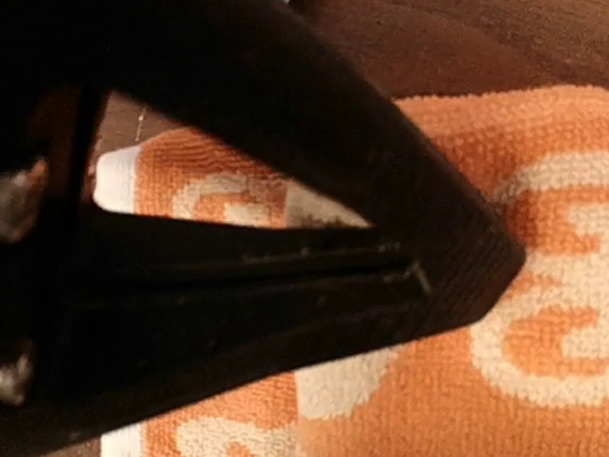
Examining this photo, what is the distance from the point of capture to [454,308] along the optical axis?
65 millimetres

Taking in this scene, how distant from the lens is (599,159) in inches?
2.63

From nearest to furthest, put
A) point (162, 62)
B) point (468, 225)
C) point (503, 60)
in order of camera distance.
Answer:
point (162, 62)
point (468, 225)
point (503, 60)

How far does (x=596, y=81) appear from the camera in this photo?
0.319 ft

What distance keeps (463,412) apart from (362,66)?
0.090 m

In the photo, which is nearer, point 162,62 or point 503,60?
point 162,62

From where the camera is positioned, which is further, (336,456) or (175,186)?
(175,186)

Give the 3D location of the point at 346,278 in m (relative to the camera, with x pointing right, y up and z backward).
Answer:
(0.005, -0.006, -0.062)

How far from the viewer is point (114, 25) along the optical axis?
2.6 cm

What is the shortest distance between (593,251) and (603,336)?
1.3 cm

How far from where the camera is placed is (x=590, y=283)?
6.5 centimetres

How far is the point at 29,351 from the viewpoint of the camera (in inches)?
1.65

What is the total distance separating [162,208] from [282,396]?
51mm

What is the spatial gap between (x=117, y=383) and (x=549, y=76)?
10.8cm

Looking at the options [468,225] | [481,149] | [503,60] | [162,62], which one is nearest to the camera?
[162,62]

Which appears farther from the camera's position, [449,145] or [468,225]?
[449,145]

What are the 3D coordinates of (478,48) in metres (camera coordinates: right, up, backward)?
(0.042, 0.044, -0.111)

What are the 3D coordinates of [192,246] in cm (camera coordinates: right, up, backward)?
(-1.5, -0.2, -6.4)

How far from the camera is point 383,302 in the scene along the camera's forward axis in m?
0.060

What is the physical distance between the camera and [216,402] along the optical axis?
0.365 ft

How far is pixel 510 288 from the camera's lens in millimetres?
71
